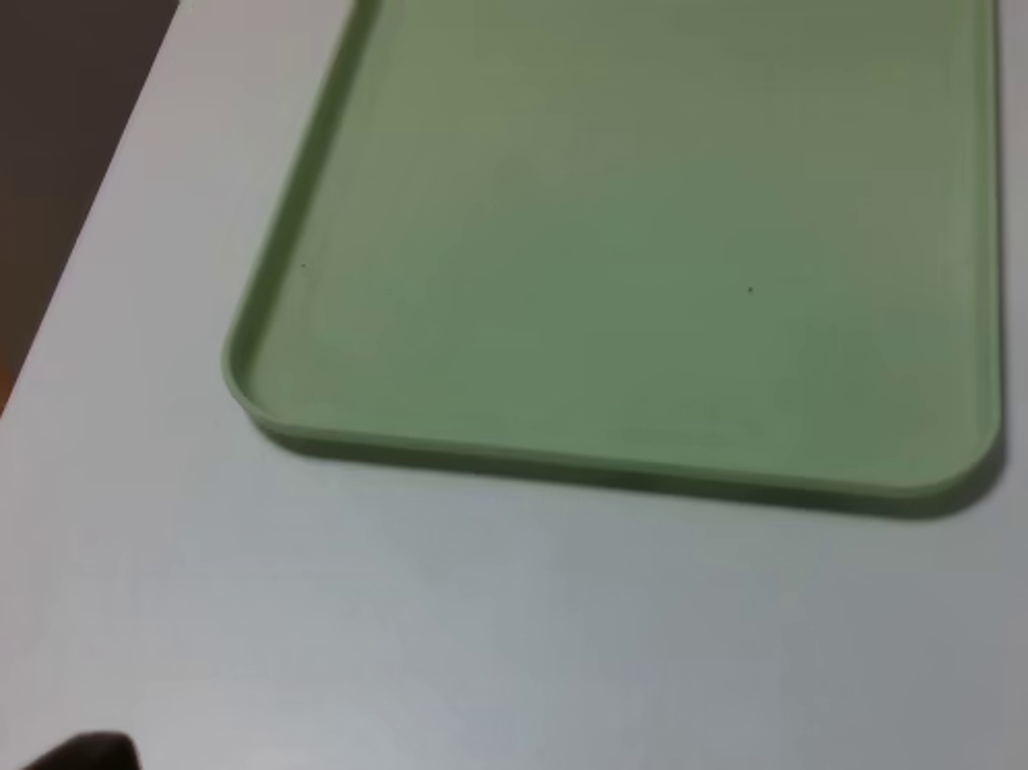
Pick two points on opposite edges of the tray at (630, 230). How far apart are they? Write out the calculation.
Actual size ≈ 27.0 cm
Edges: (263, 258), (1000, 258)
Size in pixels = 1000 − 263 = 737 px
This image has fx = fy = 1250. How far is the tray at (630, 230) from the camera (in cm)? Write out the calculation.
Distance = focal length × actual size / size in pixels = 1250 × 27.0 / 737 = 45.8 cm
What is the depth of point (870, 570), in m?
0.398
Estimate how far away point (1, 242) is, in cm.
97.5
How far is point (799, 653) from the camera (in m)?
0.383
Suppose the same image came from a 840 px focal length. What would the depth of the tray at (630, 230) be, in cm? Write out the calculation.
Distance = focal length × actual size / size in pixels = 840 × 27.0 / 737 = 30.8 cm
